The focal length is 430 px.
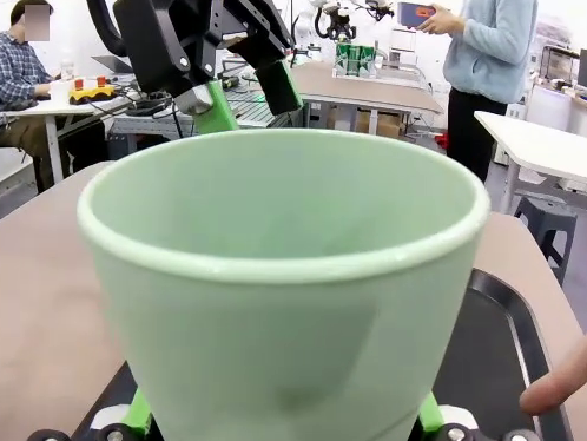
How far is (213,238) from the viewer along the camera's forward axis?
4.80 inches

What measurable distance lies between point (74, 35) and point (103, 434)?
3.983m

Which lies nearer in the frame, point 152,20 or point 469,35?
point 152,20

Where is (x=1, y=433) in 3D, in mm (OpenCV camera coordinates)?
(-168, 120, 180)

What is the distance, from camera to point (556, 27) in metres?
3.560

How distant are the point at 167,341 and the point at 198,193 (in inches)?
2.35

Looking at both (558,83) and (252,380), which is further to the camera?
(558,83)

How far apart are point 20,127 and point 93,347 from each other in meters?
2.107

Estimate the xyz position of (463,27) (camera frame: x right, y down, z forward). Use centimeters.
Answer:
(62.6, -71.6, 137.4)

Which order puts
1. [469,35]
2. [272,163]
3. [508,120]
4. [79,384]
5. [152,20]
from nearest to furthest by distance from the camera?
[272,163] < [152,20] < [79,384] < [508,120] < [469,35]

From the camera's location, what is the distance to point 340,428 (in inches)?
2.71

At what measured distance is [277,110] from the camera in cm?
32.0

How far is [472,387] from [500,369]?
0.103ft

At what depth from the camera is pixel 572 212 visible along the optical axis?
184.5 cm

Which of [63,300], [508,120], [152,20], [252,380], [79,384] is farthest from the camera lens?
[508,120]

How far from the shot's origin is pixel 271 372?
60mm

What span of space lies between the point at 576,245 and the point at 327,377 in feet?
10.028

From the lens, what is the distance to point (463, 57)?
1.487 metres

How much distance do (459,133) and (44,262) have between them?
1.645 meters

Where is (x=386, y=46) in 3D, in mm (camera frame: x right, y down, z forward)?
(838, -1580, 3581)

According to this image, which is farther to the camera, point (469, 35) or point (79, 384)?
point (469, 35)

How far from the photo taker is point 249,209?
0.125m

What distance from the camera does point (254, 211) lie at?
0.125 metres
